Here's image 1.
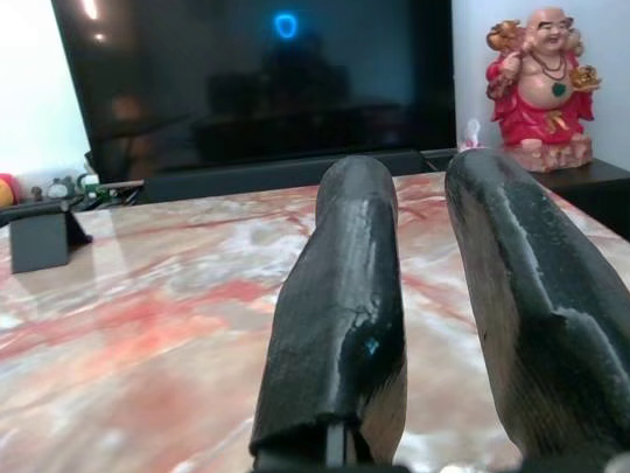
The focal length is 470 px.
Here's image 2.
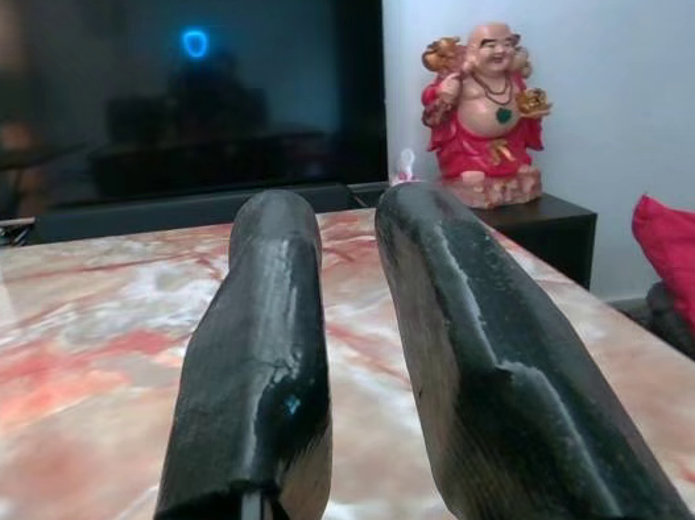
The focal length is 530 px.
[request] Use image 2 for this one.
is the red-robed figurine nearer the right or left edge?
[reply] right
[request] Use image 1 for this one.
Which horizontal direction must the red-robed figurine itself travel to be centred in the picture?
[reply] left
